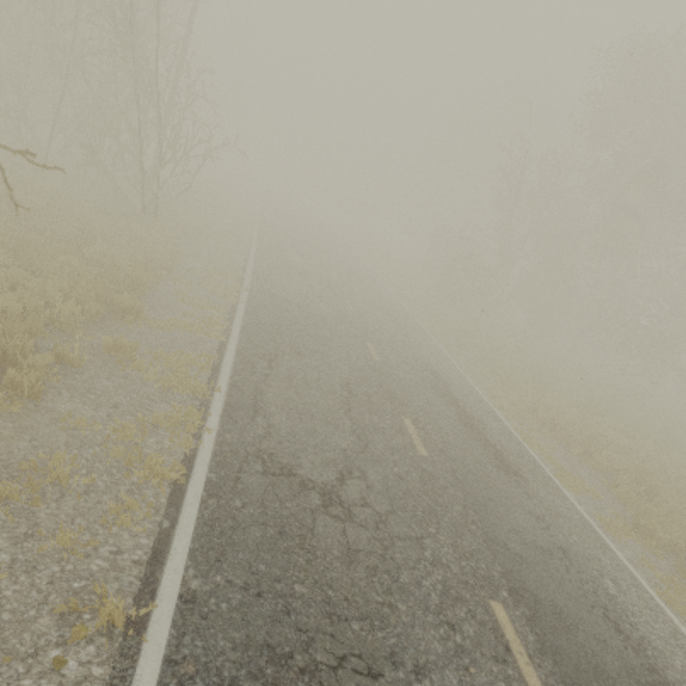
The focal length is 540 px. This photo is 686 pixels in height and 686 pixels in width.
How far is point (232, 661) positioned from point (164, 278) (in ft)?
36.5

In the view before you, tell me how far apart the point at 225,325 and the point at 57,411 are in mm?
5572

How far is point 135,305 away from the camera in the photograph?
416 inches

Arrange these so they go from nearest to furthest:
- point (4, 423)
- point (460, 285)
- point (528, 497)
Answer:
1. point (4, 423)
2. point (528, 497)
3. point (460, 285)

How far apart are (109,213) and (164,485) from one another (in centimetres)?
1428

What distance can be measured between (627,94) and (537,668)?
32.0m

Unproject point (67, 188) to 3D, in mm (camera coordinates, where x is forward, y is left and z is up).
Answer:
(19477, 9483, 5190)

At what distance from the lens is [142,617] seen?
4207mm

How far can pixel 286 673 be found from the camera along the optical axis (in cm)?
410

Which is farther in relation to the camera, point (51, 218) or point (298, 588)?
point (51, 218)

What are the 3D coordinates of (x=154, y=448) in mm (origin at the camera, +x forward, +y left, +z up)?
(6746, 2387, -1353)

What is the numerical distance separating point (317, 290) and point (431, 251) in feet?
75.9

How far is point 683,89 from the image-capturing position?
29.7 metres

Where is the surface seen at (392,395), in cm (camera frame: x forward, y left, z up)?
(1179, -106, -119)

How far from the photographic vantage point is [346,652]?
451cm

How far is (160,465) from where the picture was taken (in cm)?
644

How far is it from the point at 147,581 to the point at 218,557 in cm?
72

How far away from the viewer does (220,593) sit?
4.68 meters

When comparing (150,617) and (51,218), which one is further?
(51,218)

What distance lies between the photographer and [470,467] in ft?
32.0

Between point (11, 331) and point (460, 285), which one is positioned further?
point (460, 285)

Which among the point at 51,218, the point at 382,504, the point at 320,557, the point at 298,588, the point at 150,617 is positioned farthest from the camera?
the point at 51,218

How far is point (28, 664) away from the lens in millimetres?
3603
